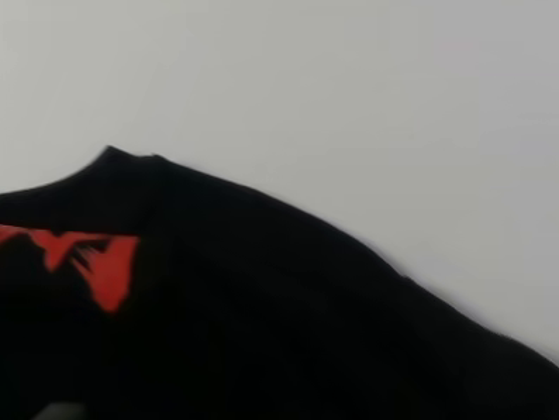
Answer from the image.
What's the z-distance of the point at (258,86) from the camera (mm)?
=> 348
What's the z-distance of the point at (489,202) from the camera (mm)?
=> 305
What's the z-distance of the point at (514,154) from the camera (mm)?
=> 312
